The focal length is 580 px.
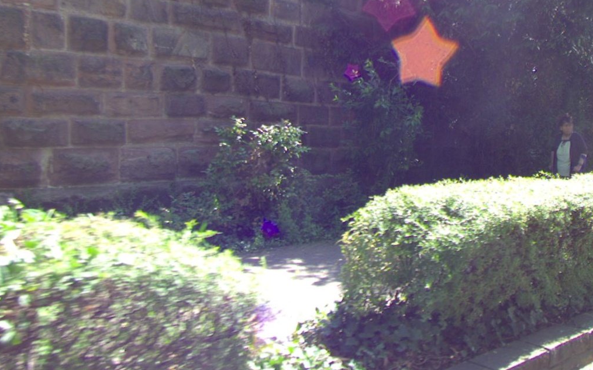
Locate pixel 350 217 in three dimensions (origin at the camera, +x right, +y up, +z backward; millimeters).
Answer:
(801, -446, -8564)

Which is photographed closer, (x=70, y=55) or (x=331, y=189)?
(x=70, y=55)

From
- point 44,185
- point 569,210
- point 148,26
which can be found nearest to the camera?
point 569,210

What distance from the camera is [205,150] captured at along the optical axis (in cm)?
877

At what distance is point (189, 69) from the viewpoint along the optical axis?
847 centimetres

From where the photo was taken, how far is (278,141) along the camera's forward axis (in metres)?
7.24

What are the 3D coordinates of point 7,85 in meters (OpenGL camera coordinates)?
(-3.44, 1.15, -6.93)

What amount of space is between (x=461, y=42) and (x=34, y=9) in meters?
7.12

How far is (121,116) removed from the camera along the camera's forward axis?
25.9 ft

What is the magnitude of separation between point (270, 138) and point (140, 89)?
2106 millimetres

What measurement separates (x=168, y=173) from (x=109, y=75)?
1.57 meters

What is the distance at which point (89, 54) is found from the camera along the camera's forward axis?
7.57 meters

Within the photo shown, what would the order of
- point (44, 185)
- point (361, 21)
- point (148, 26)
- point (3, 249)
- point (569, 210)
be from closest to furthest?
point (569, 210) → point (3, 249) → point (44, 185) → point (148, 26) → point (361, 21)

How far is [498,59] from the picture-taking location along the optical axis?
398 inches

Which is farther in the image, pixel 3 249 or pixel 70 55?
pixel 70 55

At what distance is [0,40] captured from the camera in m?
6.80

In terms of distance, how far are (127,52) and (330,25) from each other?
12.0ft

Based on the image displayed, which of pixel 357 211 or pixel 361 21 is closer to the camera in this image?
pixel 357 211

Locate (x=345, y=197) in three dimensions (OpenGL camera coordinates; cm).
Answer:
(75, -17, -895)

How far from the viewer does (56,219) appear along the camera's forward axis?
24.4 ft

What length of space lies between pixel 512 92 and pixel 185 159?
21.3 ft

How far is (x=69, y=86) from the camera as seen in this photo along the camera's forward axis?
7419mm

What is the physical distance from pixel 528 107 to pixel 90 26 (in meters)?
7.79
